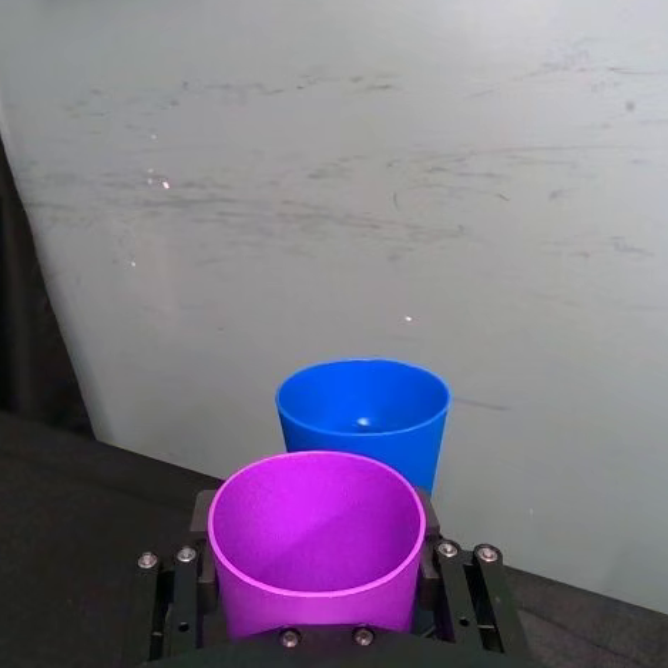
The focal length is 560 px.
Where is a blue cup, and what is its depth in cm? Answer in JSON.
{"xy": [381, 410], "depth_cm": 23.6}
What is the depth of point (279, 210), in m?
0.648
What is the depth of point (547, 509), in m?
0.619
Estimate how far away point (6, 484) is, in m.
0.467
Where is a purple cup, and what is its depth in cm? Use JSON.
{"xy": [315, 531], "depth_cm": 16.3}
